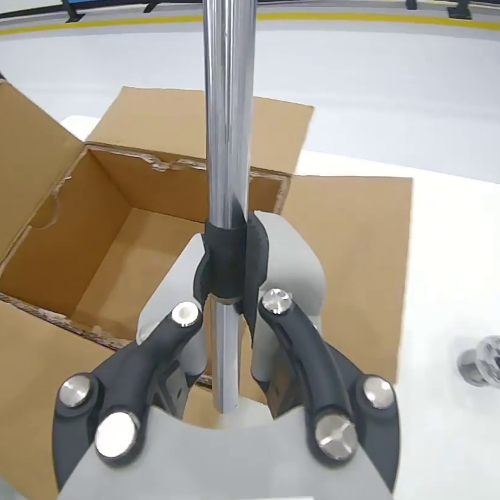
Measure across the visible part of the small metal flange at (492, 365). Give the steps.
True size: about 5.5 cm
Edge pixels: (490, 387), (497, 336)
Size in the image = sqrt((497 - 490)^2 + (387 - 336)^2) = 51 px
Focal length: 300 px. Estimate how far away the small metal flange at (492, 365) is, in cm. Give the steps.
Distance = focal length * true size / size in the image = 300 * 5.5 / 51 = 32.4 cm
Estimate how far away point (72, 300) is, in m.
0.458
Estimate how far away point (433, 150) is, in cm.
127.0
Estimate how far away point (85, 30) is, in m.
2.174
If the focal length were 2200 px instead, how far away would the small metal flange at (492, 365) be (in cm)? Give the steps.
Distance = focal length * true size / size in the image = 2200 * 5.5 / 51 = 237.3 cm
